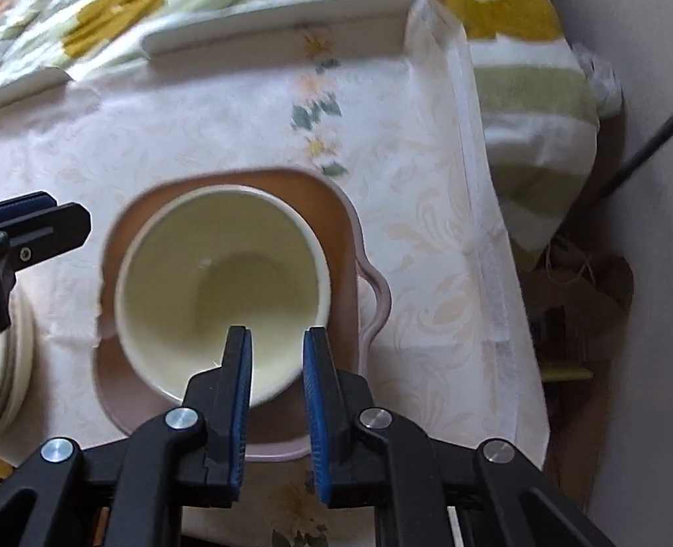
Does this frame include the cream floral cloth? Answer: yes
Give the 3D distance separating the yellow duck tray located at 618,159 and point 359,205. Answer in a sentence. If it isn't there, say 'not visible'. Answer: not visible
